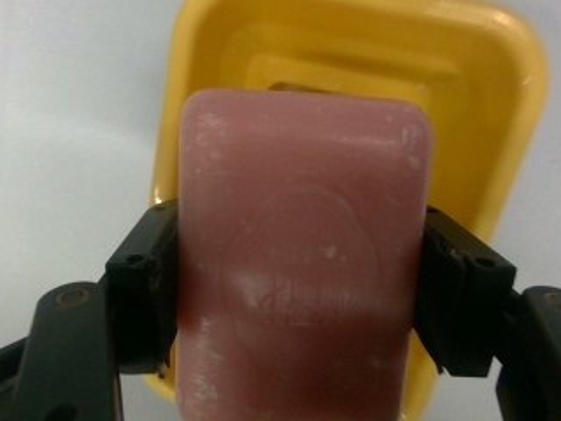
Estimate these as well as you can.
(1) Tell me if the spot at [304, 337] is beyond 92mm from the camera.
(A) No
(B) Yes
Solution: (A)
(2) Along the viewing direction, how far away is the pink soap bar located at [302, 255]?
(A) 95mm
(B) 204mm
(C) 139mm
(D) 64mm
Solution: (D)
(3) the depth at the spot at [158, 362]?
(A) 109mm
(B) 68mm
(C) 176mm
Solution: (B)
(4) Which one is more distant from the lens: the spot at [46, 78] or the spot at [409, 264]?
(A) the spot at [409, 264]
(B) the spot at [46, 78]
Solution: (B)
(5) Need the closer of the spot at [58, 272] and the spot at [158, 76] to the camera.
(A) the spot at [58, 272]
(B) the spot at [158, 76]
Solution: (B)
(6) How far from the camera would you say the spot at [374, 183] is?
(A) 147mm
(B) 64mm
(C) 42mm
(D) 97mm
Solution: (B)
(7) What is the distance between the spot at [158, 76] and the pink soap bar located at [302, 255], measured point to point?
(A) 53mm
(B) 96mm
Solution: (B)
